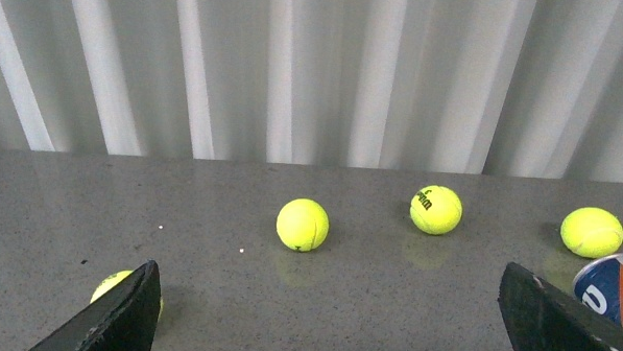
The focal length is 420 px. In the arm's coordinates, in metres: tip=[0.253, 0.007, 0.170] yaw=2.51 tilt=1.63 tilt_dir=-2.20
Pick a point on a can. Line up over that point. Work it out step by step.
Can: at (598, 282)
Where the gripper would land: below the picture
Offset right in the picture: about 0.291 m
Offset up in the picture: about 0.231 m
Picture right, in the arm's axes = (cos(yaw), sin(yaw)) = (cos(2.51), sin(2.51)) = (-0.807, 0.590)
Picture up, in the arm's axes = (-sin(yaw), cos(yaw)) = (-0.590, -0.807)
Move = offset right * picture right + offset up * picture up = 0.291 * (-0.807, 0.590) + 0.231 * (-0.590, -0.807) = (-0.371, -0.015) m
Goal = tip + move = (0.253, 0.007) + (-0.371, -0.015) = (-0.118, -0.008) m
Length of the move = sqrt((-0.371)^2 + (-0.015)^2) = 0.371 m
Lined up to begin with (within 0.02 m)? 0.371 >= 0.02, so no
